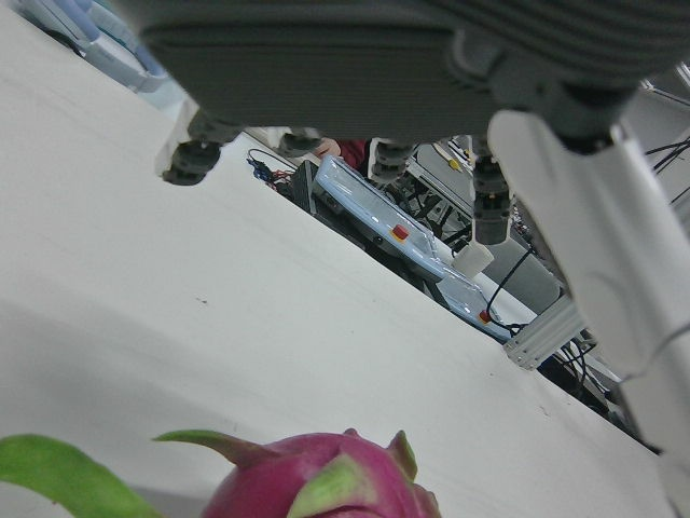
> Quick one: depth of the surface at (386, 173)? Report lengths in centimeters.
Around 21.9 centimeters
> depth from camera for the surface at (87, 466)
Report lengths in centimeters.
Around 18.6 centimeters
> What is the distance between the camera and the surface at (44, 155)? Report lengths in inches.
Around 16.5 inches
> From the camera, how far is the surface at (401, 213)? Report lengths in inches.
Around 41.4 inches
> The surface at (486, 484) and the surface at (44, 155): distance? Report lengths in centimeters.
Around 52.2 centimeters
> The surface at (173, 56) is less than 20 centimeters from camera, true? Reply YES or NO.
YES
